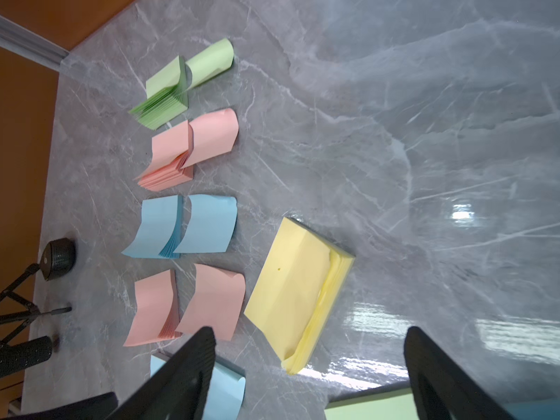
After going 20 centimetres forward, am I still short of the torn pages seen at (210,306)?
no
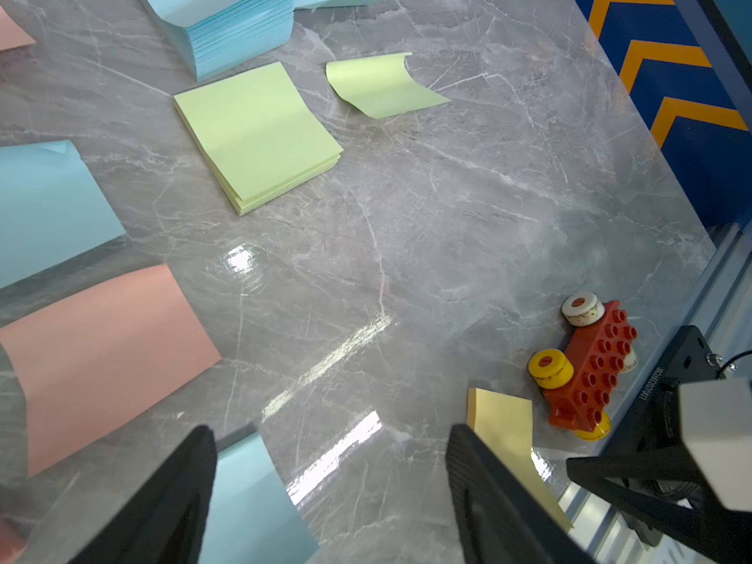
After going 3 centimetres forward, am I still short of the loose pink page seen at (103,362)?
yes
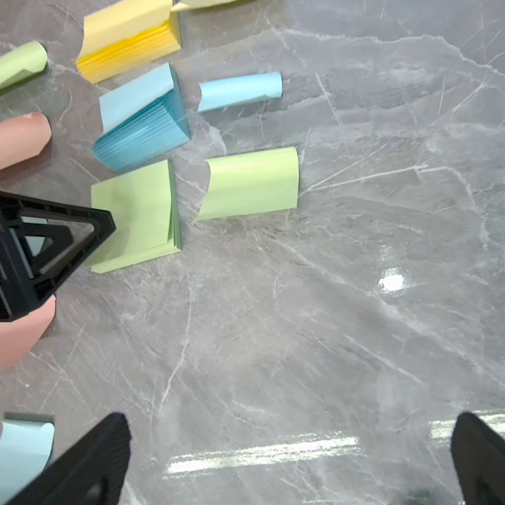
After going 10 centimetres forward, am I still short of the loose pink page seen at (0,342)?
yes
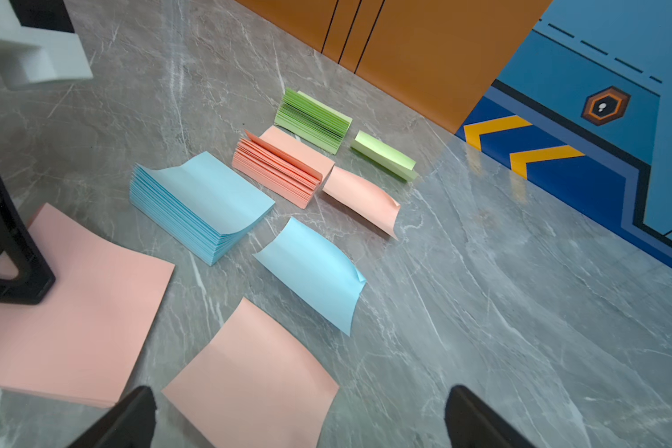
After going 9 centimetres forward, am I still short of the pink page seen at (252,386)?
no
